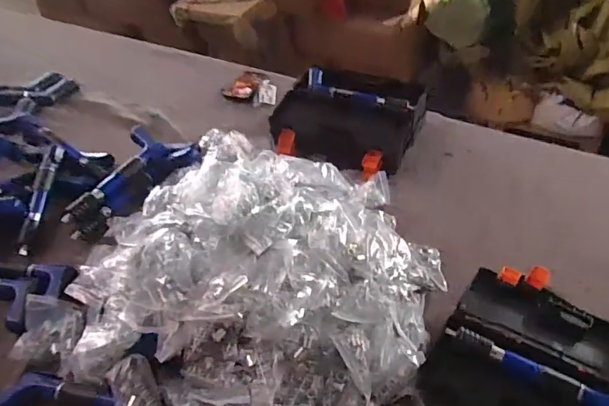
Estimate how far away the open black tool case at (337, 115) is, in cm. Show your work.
Endpoints: (274, 108), (416, 134)
Actual size ≈ 37.2 cm
Apparent size = sqrt((416 - 274)^2 + (134 - 108)^2) = 144 px
Focal length ≈ 460 px
Distance from the camera = focal length * actual size / apparent size = 460 * 37.2 / 144 = 118.8 cm
